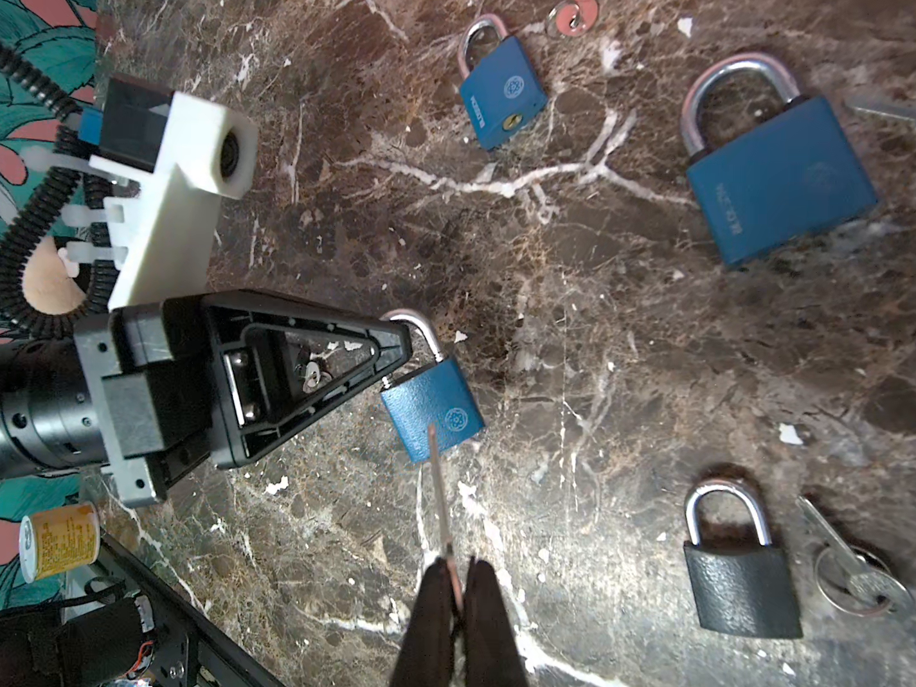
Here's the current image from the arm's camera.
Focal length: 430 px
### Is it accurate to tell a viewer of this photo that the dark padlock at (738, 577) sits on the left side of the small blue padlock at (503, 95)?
no

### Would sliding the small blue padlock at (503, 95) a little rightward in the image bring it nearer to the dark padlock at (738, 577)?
yes

